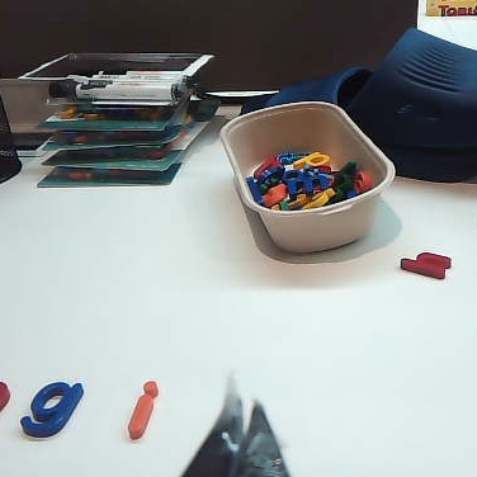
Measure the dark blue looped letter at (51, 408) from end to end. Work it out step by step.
Physical span ≈ 3.1 cm
Opposite edges: (35, 436), (67, 382)
Span in the image = sqrt((67 - 35)^2 + (436 - 382)^2) = 63 px
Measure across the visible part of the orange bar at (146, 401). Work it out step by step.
Physical span ≈ 3.3 cm
Opposite edges: (132, 439), (154, 380)
Span in the image = sqrt((154 - 132)^2 + (439 - 380)^2) = 63 px
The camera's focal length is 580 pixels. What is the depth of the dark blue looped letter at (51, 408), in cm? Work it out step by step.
Depth = focal length * physical span / span in the image = 580 * 3.1 / 63 = 28.5 cm
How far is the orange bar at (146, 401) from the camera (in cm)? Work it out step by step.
Depth = focal length * physical span / span in the image = 580 * 3.3 / 63 = 30.4 cm
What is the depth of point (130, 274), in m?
0.415
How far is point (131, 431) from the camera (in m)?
0.288
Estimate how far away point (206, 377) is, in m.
0.323
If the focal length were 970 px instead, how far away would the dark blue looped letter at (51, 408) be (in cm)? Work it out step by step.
Depth = focal length * physical span / span in the image = 970 * 3.1 / 63 = 47.7 cm
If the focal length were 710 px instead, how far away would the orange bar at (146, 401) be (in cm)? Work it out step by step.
Depth = focal length * physical span / span in the image = 710 * 3.3 / 63 = 37.2 cm
